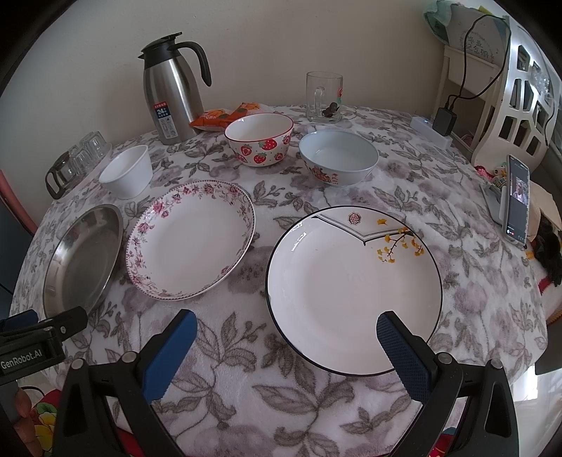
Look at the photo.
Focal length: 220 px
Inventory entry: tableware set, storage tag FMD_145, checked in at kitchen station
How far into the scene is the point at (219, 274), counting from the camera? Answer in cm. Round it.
23 centimeters
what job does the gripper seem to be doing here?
handling dishes on a table
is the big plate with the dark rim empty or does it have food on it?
empty
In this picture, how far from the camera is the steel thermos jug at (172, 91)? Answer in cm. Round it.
33 centimeters
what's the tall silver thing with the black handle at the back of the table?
a thermos jug
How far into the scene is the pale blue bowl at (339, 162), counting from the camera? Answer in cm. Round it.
31 centimeters
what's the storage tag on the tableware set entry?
FMD_145
